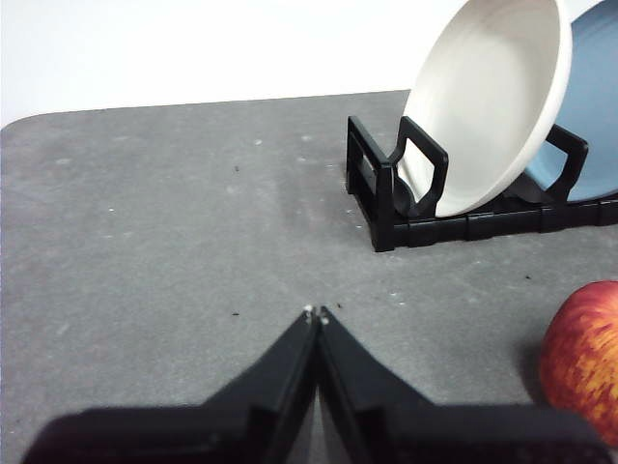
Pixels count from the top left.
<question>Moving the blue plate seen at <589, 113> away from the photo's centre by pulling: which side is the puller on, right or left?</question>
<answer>Right</answer>
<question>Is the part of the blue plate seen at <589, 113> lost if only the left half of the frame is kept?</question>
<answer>Yes</answer>
